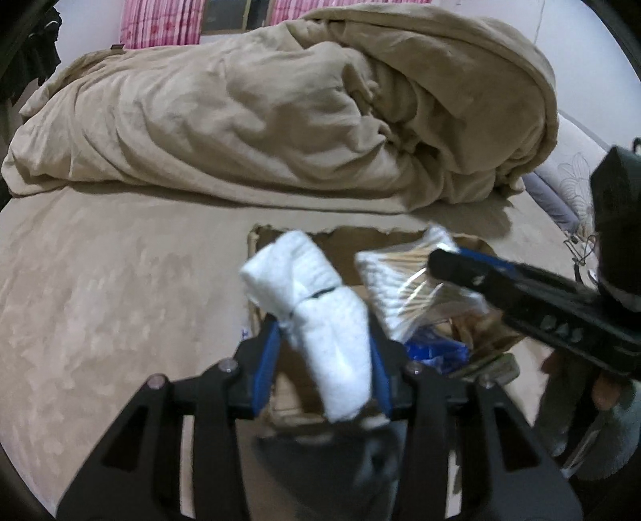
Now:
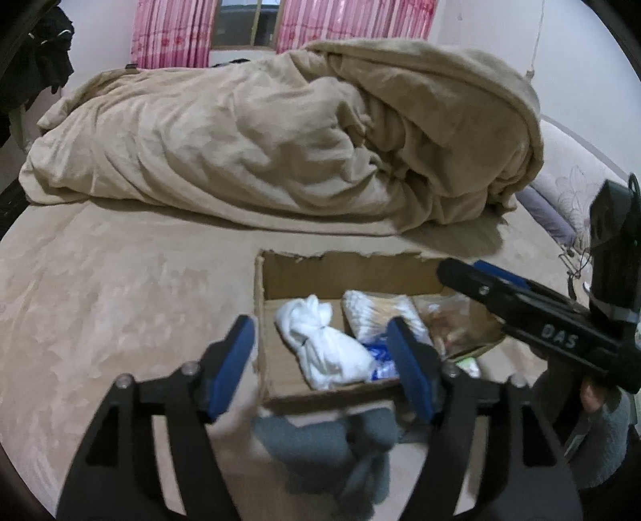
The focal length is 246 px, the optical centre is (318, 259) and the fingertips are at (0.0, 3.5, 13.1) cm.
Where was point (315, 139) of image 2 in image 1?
[318, 101]
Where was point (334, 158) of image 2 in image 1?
[340, 124]
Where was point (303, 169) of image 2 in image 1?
[303, 136]
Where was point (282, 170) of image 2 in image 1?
[279, 137]
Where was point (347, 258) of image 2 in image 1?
[362, 235]
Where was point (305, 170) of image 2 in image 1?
[306, 137]
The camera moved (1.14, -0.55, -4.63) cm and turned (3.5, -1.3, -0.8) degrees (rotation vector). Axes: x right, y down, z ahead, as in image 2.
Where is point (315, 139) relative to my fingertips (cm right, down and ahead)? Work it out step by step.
Same point in image 1: (318, 101)
Lens distortion: too large to triangulate
Depth by eye ≈ 28.8 cm
Right of the camera ≈ -0.4 cm
Down from the camera ≈ -15.3 cm
Offset = (right, down, depth) - fingertips = (-0.4, -15.3, 28.8) - (0.0, 3.5, 13.1) = (-0.4, -18.8, 15.7) cm
Would closing now pinch that exact spot? no
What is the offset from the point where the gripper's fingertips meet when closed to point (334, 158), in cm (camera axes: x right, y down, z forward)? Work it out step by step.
Same point in image 1: (340, 124)
Lens distortion: too large to triangulate
Depth by eye ≈ 30.8 cm
Right of the camera ≈ 2.1 cm
Down from the camera ≈ -13.4 cm
Offset = (right, down, depth) - fingertips = (2.1, -13.4, 30.8) - (0.0, 3.5, 13.1) = (2.1, -16.9, 17.7) cm
Would closing now pinch that exact spot? no
